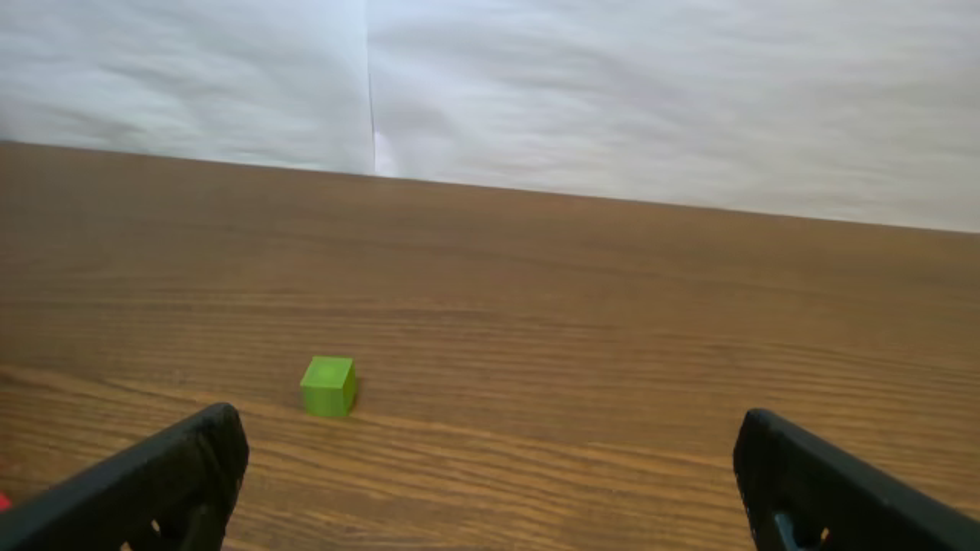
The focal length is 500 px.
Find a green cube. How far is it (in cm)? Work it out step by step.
Position in the image: (329, 387)
Opposite edges: (329, 357), (329, 415)
Size in pixels = 415 - 357 = 58 px
Real size ≈ 3.7 cm
Depth = focal length · real size / size in pixels = 500 · 3.7 / 58 = 31.9 cm
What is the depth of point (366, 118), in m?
0.61
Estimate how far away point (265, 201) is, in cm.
57.2
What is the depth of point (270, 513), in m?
0.26
